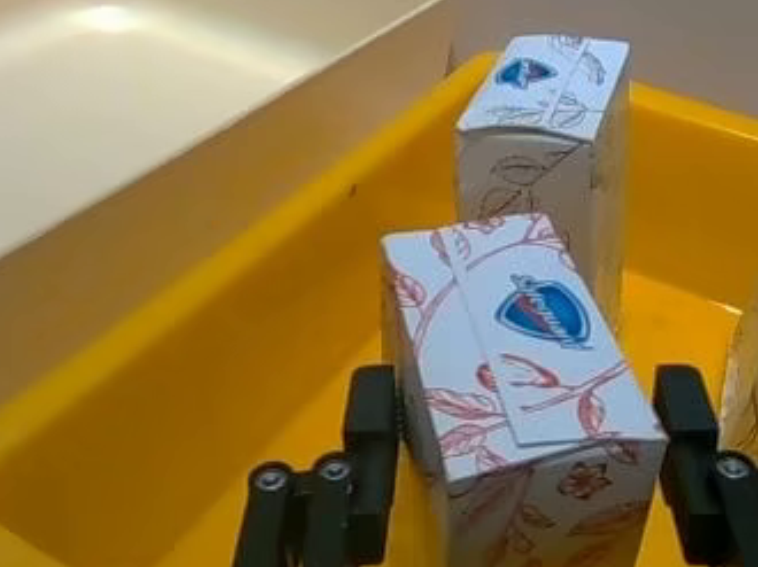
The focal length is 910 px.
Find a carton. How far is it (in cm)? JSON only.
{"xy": [538, 439], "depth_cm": 13.7}
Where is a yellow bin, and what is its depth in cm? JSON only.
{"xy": [79, 519], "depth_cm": 18.9}
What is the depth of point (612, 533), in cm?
15.3
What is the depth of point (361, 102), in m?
0.32
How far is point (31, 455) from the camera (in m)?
0.17
